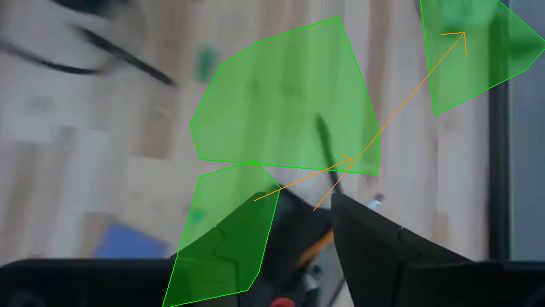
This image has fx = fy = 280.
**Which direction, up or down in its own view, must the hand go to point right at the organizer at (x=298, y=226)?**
Down

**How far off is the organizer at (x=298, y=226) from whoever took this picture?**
37.3 cm

